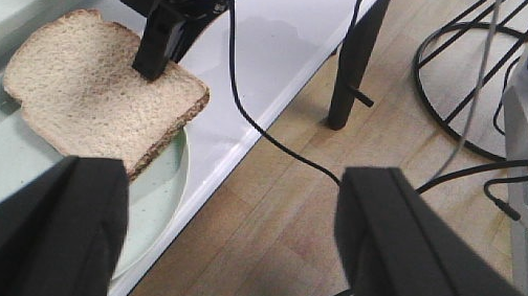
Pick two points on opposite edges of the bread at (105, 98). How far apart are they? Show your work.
Actual size ≈ 13.8 cm
Edges: (26, 41), (168, 144)
Apparent size = √((168 − 26)² + (144 − 41)²) = 175 px
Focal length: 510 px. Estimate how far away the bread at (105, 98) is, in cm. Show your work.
Distance from the camera = focal length × actual size / apparent size = 510 × 13.8 / 175 = 40.2 cm
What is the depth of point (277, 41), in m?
0.466
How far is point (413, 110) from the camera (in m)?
1.382
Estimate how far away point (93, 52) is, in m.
0.396
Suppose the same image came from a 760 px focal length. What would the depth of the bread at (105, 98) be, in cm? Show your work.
Distance from the camera = focal length × actual size / apparent size = 760 × 13.8 / 175 = 59.9 cm
